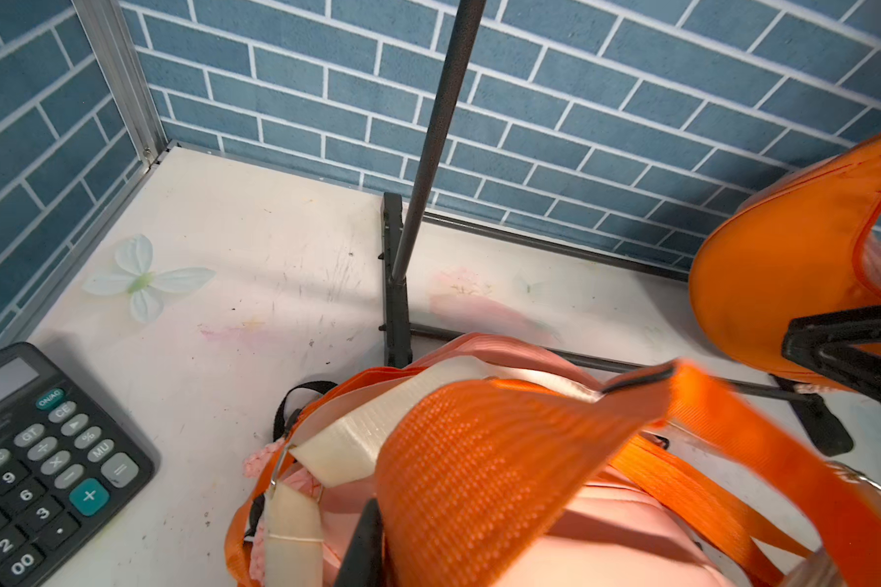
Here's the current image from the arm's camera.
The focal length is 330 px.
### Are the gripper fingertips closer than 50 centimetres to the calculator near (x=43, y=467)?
Yes.

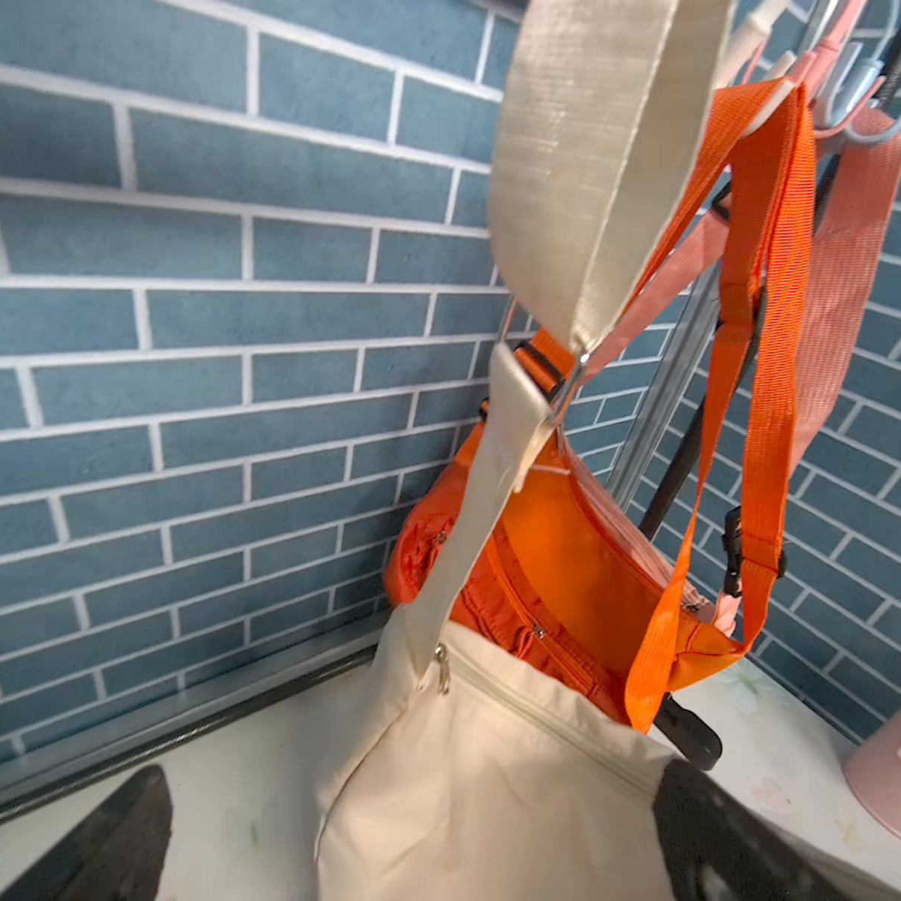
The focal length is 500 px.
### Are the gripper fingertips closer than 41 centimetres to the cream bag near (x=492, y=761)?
Yes.

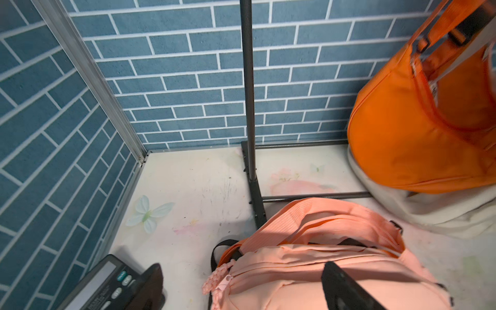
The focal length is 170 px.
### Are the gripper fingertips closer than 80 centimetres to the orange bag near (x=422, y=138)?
Yes.

